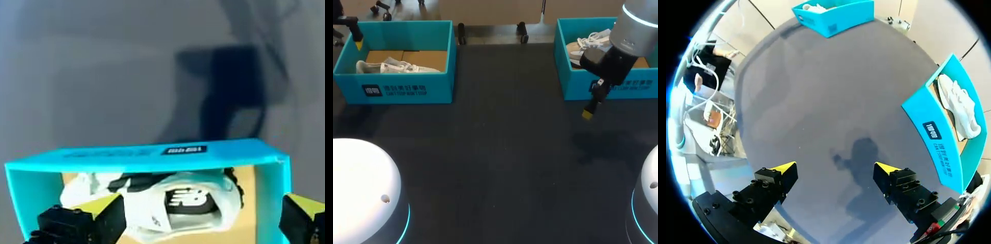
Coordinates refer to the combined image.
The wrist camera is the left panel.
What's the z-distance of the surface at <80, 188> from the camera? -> Maybe 286mm.
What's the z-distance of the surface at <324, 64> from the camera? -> Maybe 297mm.
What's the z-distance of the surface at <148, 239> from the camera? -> Maybe 260mm.
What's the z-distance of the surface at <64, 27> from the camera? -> Maybe 391mm.
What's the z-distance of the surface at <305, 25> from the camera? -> Maybe 301mm.
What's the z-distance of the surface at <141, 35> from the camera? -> Maybe 359mm.
